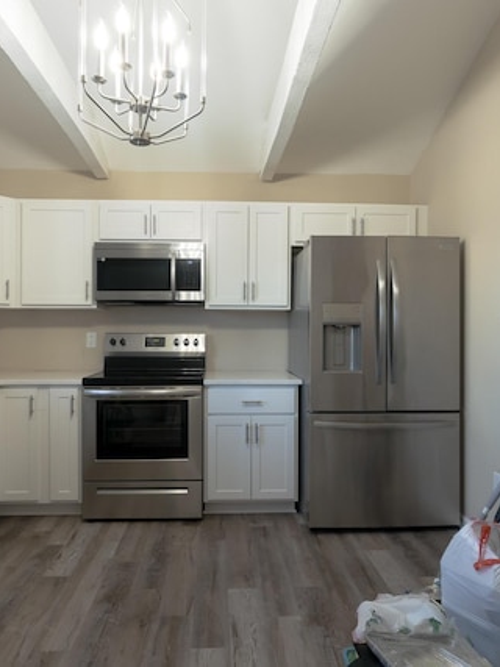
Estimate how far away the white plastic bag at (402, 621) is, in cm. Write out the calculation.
Endpoints: (352, 633), (451, 623)
Physical size ≈ 34.3 cm
Size in pixels = √((451 - 352)² + (633 - 623)²) = 100 px
Focal length ≈ 450 px
Distance from the camera = focal length × physical size / size in pixels = 450 × 34.3 / 100 = 154.3 cm
